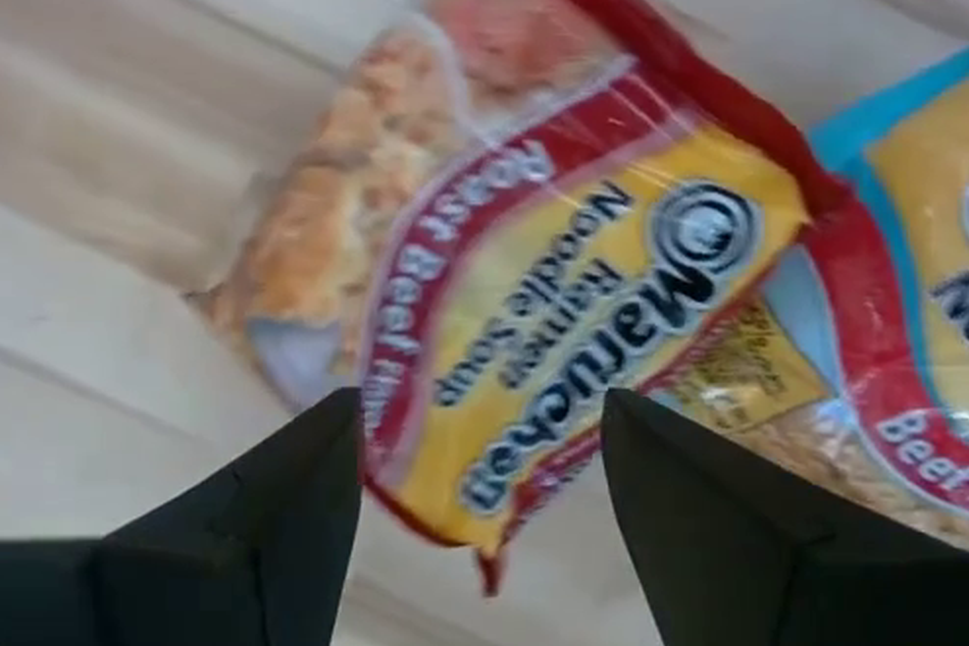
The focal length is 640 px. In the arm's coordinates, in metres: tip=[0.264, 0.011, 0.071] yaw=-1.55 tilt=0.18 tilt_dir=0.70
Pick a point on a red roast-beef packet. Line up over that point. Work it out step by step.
Red roast-beef packet: pixel (538, 324)
Where the gripper would land: (493, 350)
Error right in the image ≈ 0.010 m
Error up in the image ≈ 0.007 m
Image right, in the arm's axes = (cos(yaw), sin(yaw)) = (cos(-1.55), sin(-1.55)) = (0.021, -1.000)
Image up, in the arm's axes = (-sin(yaw), cos(yaw)) = (1.000, 0.021)
Move = error right × image right + error up × image up = 0.010 × (0.021, -1.000) + 0.007 × (1.000, 0.021) = (0.007, -0.010) m
New position = tip + move = (0.264, 0.011) + (0.007, -0.010) = (0.271, 0.001) m
Distance to move = √(0.007² + (-0.010)²) = 0.012 m
Lined up already (within 0.02 m)? 0.012 < 0.02, so yes
